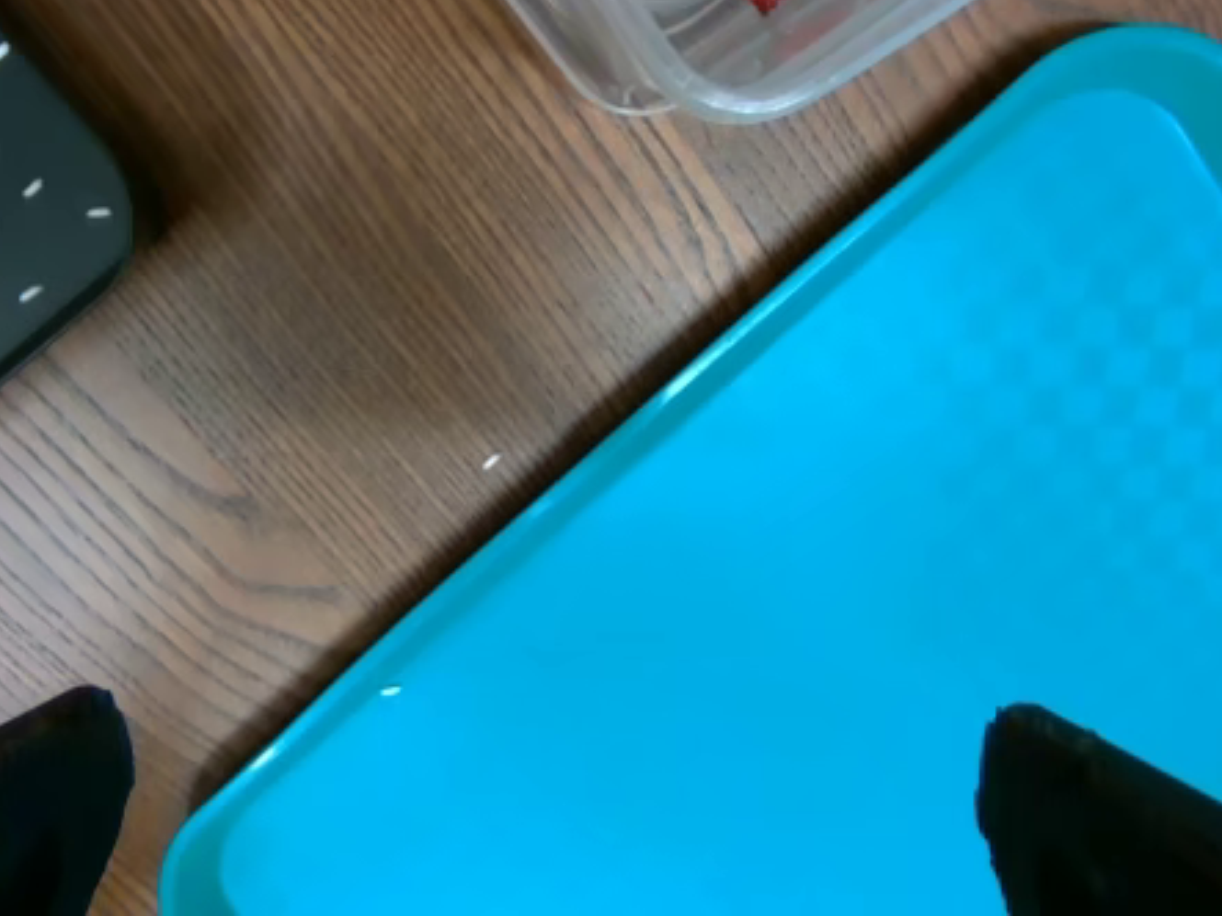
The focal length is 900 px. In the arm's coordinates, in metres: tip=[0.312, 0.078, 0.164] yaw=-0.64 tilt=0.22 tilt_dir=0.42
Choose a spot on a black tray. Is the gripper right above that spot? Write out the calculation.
Black tray: at (12, 139)
Where the gripper would land: (490, 384)
Offset right in the image ≈ -0.121 m
Offset up in the image ≈ 0.067 m
Image right, in the arm's axes = (cos(yaw), sin(yaw)) = (cos(-0.64), sin(-0.64)) = (0.802, -0.597)
Image up, in the arm's axes = (-sin(yaw), cos(yaw)) = (0.597, 0.802)
Move = offset right * image right + offset up * image up = -0.121 * (0.802, -0.597) + 0.067 * (0.597, 0.802) = (-0.057, 0.126) m
Target = tip + move = (0.312, 0.078) + (-0.057, 0.126) = (0.255, 0.204) m
Distance to move = sqrt((-0.057)^2 + 0.126^2) = 0.138 m
Lined up (within 0.02 m)? 0.138 >= 0.02, so no
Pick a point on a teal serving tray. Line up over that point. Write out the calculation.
Teal serving tray: at (1035, 470)
Where the gripper would land: (490, 384)
Offset right in the image ≈ 0.170 m
Offset up in the image ≈ -0.028 m
Image right, in the arm's axes = (cos(yaw), sin(yaw)) = (cos(-0.64), sin(-0.64)) = (0.802, -0.597)
Image up, in the arm's axes = (-sin(yaw), cos(yaw)) = (0.597, 0.802)
Move = offset right * image right + offset up * image up = 0.170 * (0.802, -0.597) + (-0.028) * (0.597, 0.802) = (0.120, -0.124) m
Target = tip + move = (0.312, 0.078) + (0.120, -0.124) = (0.432, -0.046) m
Distance to move = sqrt(0.120^2 + (-0.124)^2) = 0.173 m
Lined up already (within 0.02 m)? 0.173 >= 0.02, so no
